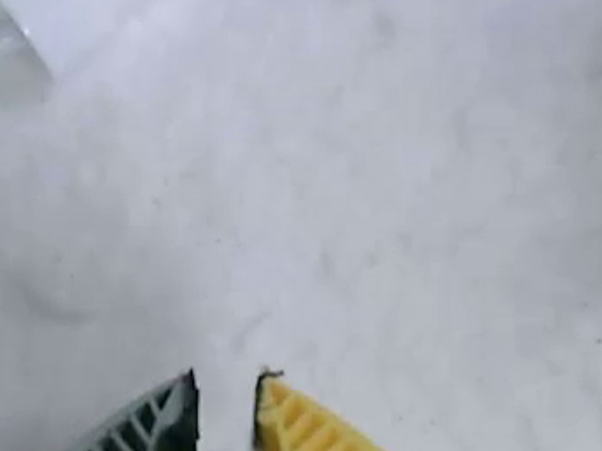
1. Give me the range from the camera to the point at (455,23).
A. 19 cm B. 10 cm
A. 19 cm
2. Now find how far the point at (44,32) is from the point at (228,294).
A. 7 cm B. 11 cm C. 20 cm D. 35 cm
A. 7 cm
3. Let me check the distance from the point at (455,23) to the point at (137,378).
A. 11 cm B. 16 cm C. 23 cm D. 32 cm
A. 11 cm
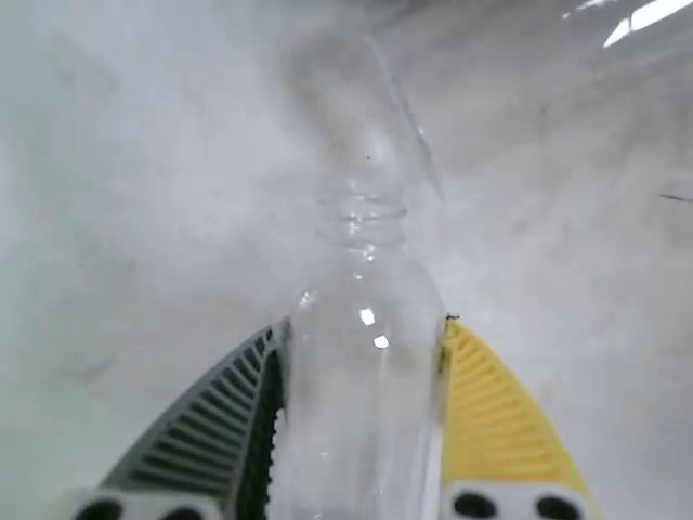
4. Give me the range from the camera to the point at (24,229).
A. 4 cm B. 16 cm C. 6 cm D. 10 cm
B. 16 cm
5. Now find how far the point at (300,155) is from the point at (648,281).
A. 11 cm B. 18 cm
A. 11 cm
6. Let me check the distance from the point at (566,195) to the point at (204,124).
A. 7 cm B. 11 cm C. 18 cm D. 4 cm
B. 11 cm
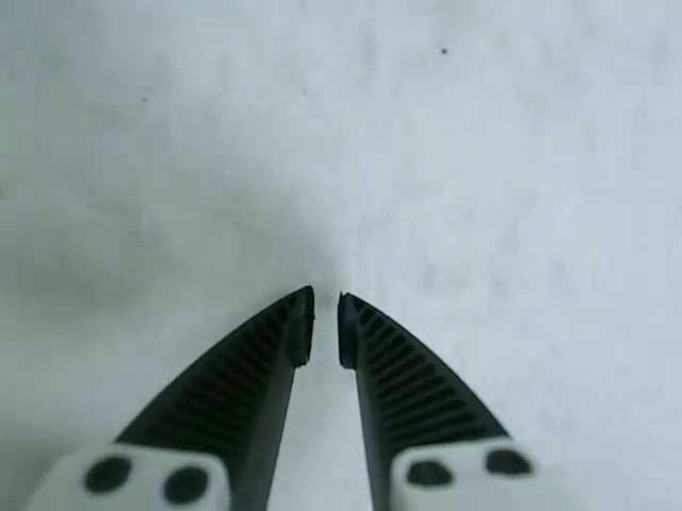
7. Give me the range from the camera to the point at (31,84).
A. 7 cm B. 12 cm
B. 12 cm
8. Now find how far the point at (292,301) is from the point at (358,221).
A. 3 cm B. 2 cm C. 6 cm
A. 3 cm
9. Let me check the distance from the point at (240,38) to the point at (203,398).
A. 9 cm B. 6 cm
A. 9 cm
